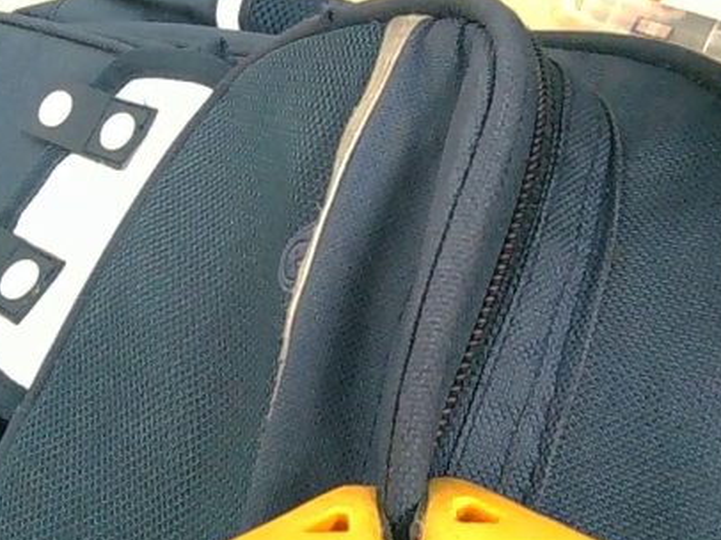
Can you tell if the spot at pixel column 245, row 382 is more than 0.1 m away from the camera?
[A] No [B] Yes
[B] Yes
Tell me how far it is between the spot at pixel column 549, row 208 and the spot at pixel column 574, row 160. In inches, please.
0.4 in
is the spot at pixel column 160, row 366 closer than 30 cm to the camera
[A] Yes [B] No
[A] Yes
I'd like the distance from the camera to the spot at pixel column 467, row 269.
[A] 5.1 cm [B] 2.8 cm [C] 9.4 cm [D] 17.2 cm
[C] 9.4 cm
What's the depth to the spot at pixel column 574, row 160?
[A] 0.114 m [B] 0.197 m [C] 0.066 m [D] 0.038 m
[A] 0.114 m
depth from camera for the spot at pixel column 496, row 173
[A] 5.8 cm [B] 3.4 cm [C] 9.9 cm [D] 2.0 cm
[C] 9.9 cm
